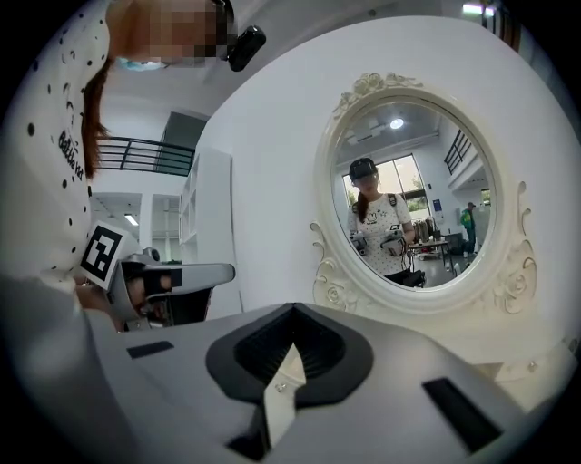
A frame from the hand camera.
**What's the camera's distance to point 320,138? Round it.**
44 cm

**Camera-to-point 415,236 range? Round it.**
27 cm

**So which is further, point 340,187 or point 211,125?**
point 211,125

